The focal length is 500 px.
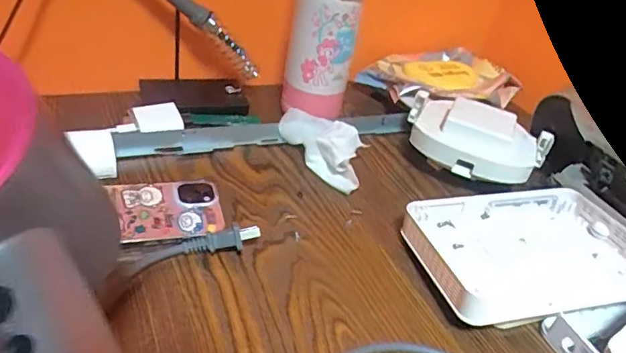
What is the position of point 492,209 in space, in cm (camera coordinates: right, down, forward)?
(15.9, 2.9, 44.4)

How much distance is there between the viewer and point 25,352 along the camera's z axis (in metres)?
0.137

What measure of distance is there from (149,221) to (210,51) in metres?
0.204

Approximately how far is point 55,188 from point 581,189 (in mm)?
424

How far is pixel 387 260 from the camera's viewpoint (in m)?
0.409

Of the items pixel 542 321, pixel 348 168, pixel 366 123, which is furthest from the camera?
pixel 366 123

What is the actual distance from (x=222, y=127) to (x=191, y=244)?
0.148 metres

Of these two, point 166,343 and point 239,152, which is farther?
point 239,152

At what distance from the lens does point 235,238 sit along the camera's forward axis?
1.210ft

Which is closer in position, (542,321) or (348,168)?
(542,321)

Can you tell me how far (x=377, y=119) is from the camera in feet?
1.810

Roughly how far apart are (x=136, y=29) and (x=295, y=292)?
0.408 metres

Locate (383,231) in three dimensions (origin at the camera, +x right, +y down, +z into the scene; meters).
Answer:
(0.061, 0.047, 0.435)

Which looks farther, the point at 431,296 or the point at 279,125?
the point at 279,125

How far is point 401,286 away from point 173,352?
17.4cm

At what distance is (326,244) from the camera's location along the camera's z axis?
1.344 feet

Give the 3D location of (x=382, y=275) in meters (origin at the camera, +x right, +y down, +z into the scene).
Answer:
(0.055, 0.078, 0.395)

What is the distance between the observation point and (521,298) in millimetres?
368

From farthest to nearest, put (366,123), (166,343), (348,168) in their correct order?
1. (366,123)
2. (348,168)
3. (166,343)

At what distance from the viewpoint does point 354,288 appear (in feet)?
1.248

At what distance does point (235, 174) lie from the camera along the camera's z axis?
46.4 centimetres

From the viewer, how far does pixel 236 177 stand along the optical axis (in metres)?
0.463
